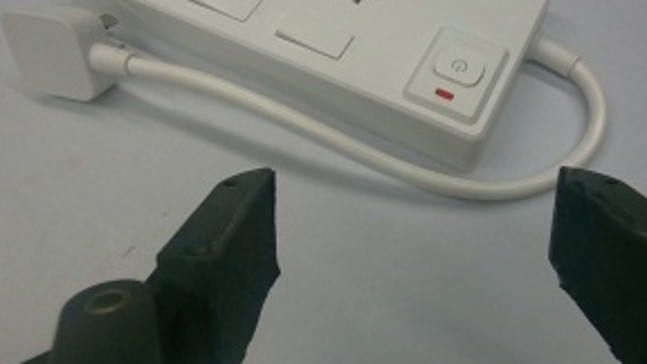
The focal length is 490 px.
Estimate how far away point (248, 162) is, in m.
0.196
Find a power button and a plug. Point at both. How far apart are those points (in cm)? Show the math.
Power button: pixel (459, 64), depth ~ 18.2 cm
Plug: pixel (55, 32), depth ~ 18.7 cm
Gap in the image plane ~ 15.6 cm
Depth gap = 18.7 - 18.2 = 0.5 cm
Straight-line distance = sqrt(gap in the image plane**2 + depth gap**2) = sqrt(15.6**2 + 0.5**2) = 15.6 cm
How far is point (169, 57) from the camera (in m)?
0.221
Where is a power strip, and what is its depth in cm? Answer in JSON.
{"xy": [383, 25], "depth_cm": 19.5}
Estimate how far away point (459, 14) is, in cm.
19.6
